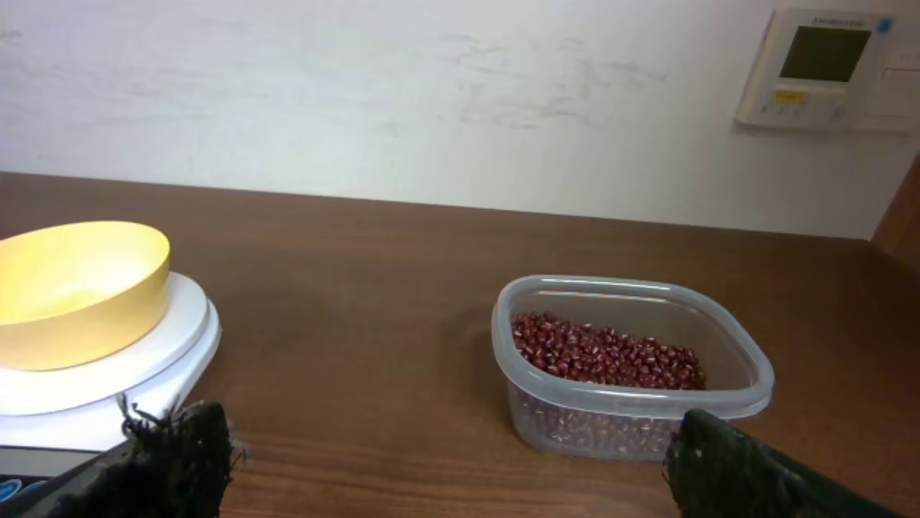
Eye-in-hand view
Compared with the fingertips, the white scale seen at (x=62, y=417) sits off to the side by 22.5 cm to the left.
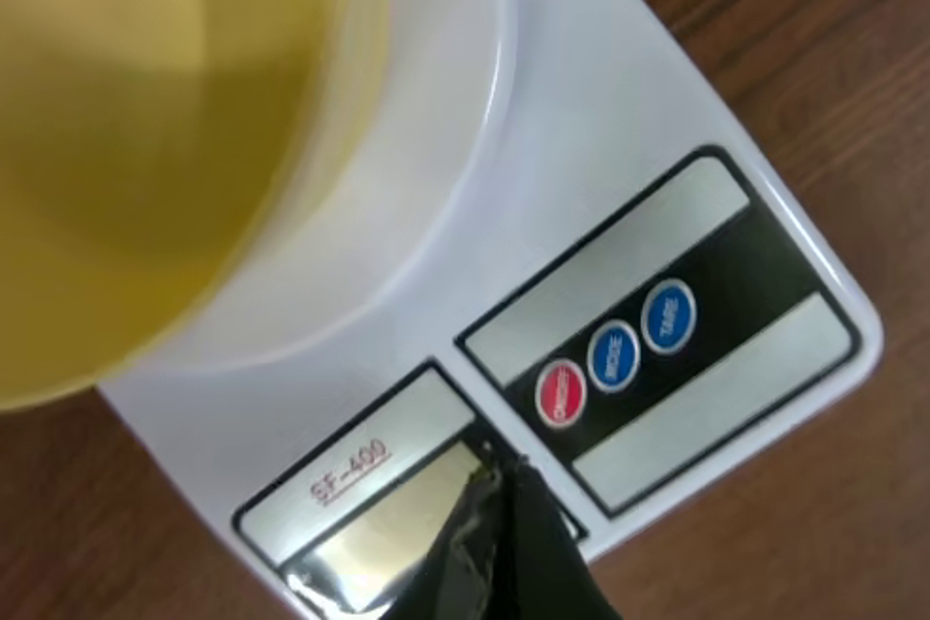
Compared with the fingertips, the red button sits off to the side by 1.0 cm to the right.
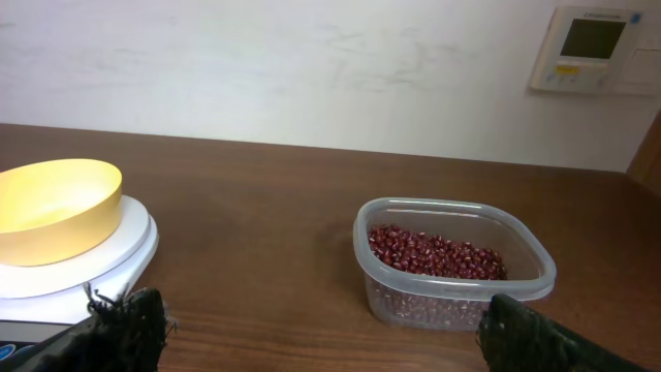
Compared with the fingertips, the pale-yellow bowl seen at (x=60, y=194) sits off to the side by 26.8 cm to the left.
